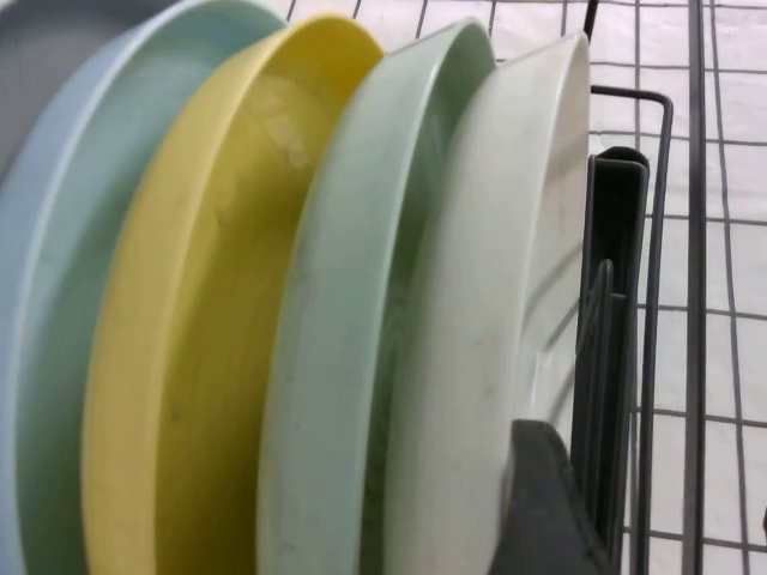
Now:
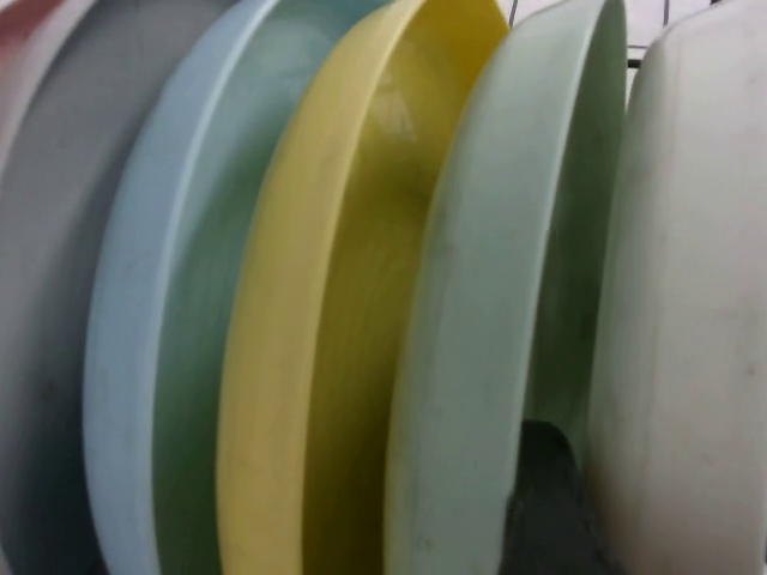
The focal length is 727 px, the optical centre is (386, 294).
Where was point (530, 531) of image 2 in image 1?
on the gripper
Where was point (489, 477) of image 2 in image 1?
[331, 478]
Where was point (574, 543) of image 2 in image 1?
on the gripper
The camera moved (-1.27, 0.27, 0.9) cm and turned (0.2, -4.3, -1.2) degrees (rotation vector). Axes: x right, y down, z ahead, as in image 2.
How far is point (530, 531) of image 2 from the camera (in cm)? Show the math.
In image 1: it moves with the camera, so can't triangulate
Depth: about 8.2 cm
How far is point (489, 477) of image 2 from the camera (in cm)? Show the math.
In image 1: (331, 478)
Lens distortion: small
Without the rotation = (331, 478) rotated by (-0.2, 4.3, 1.2) degrees = (382, 480)
Parallax in x = 382 - 489 = -107 px
Pixels from centre = 382 - 386 = -4 px
Depth = (focal length * move right - pixels from centre * move ahead) / parallax = (727 * (-1.27) - (-4) * 0.9) / (-107) = (-923.29 - (-3.6)) / (-107) = -919.69 / (-107) = 8.6 cm
